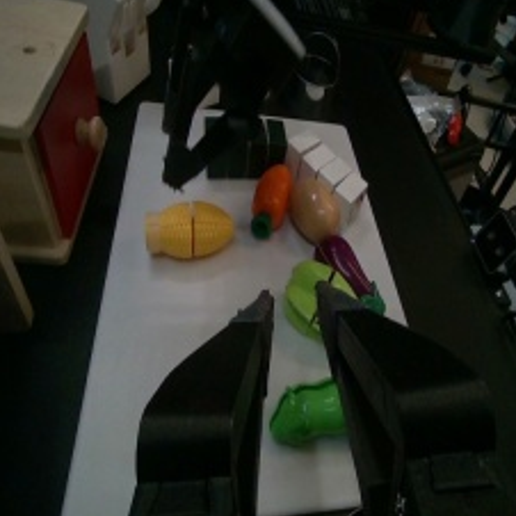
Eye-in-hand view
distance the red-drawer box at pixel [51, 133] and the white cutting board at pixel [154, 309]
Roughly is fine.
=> 0.12 m
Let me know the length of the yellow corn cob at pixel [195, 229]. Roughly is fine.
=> 0.07 m
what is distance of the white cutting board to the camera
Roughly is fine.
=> 0.29 m
